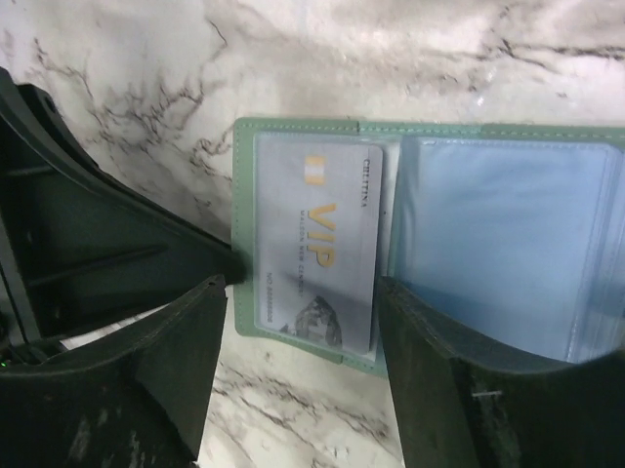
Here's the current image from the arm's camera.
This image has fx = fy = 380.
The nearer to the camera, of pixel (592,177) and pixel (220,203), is pixel (592,177).
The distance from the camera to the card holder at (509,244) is 12.7 centimetres.
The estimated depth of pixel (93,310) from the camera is 15.3 centimetres.
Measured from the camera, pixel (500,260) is 12.9 centimetres away.
